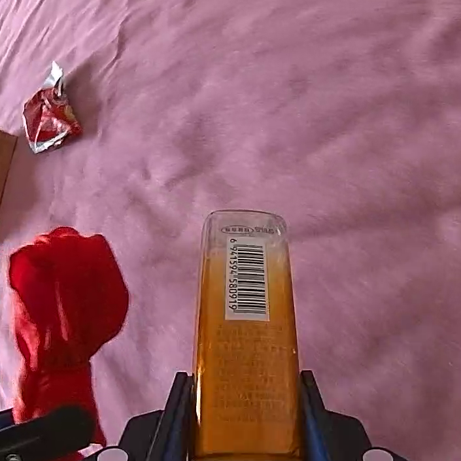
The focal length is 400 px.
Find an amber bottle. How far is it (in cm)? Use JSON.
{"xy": [247, 340], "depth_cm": 10.8}
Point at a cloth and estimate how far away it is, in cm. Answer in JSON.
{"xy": [67, 301], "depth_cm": 13.4}
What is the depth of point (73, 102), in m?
0.32
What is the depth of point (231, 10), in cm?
25.3
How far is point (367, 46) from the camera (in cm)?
21.0
